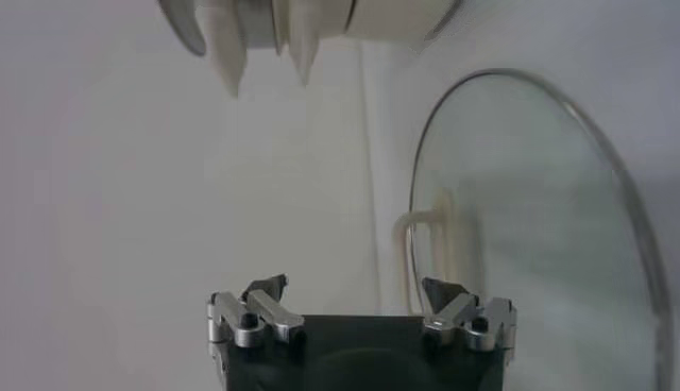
### distance camera the lid @ x=531, y=224
[1] 3.5 cm
[2] 12.5 cm
[3] 6.6 cm
[4] 23.8 cm
[4]

### Looking at this photo, what's the depth of pixel x=218, y=248?
[1] 33.0 cm
[2] 194.0 cm
[3] 59.5 cm
[4] 107.5 cm
[3]

### camera to pixel x=388, y=146 distance pls
[1] 50.9 cm
[2] 25.7 cm
[1]

